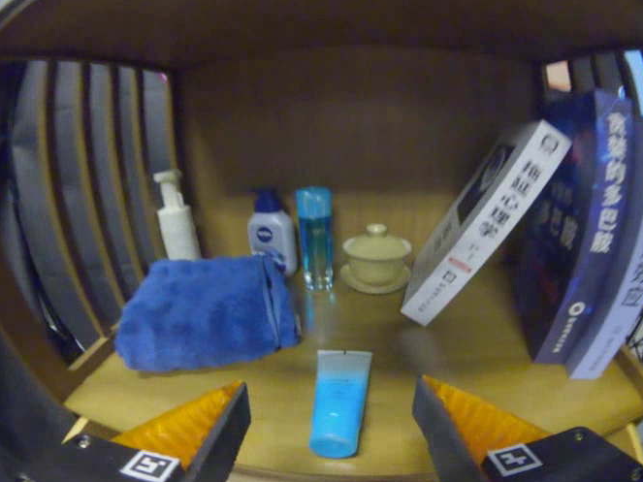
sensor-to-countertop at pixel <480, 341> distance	36.5 cm
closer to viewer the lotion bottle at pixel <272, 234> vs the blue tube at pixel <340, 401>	the blue tube
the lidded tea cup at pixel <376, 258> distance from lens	47.0 cm
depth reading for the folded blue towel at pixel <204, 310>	36.6 cm
